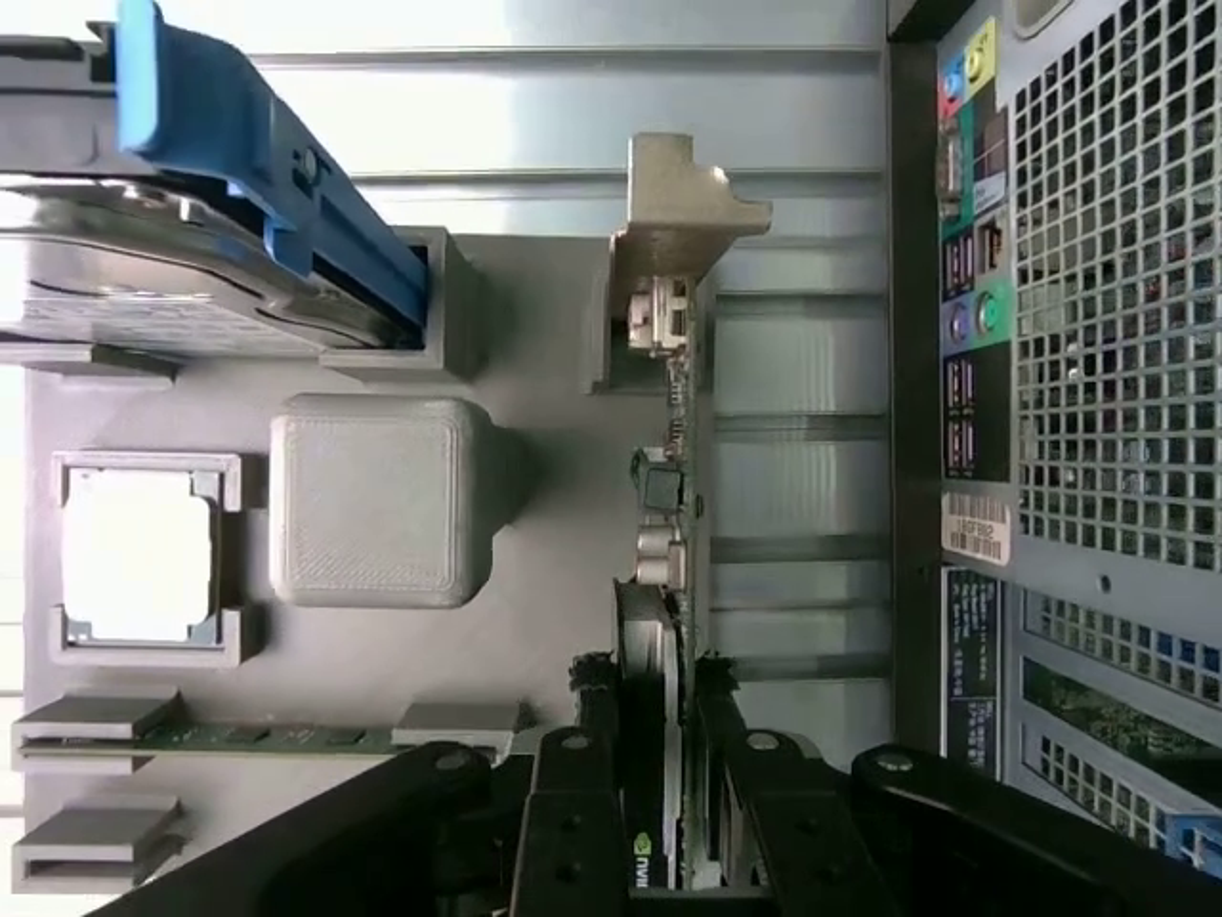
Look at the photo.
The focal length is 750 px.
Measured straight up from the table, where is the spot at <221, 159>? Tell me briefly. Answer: It's 15.1 cm up.
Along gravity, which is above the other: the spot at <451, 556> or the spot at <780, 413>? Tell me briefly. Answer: The spot at <451, 556> is higher.
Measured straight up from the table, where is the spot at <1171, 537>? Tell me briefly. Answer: It's 10.8 cm up.
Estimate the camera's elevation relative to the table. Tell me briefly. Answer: The camera is at 24.1 cm.
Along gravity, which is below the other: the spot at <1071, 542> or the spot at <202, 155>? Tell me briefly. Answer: The spot at <1071, 542> is lower.
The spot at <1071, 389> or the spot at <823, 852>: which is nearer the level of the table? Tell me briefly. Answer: It's the spot at <1071, 389>.
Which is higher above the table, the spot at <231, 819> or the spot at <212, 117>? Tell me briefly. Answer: The spot at <212, 117> is higher.
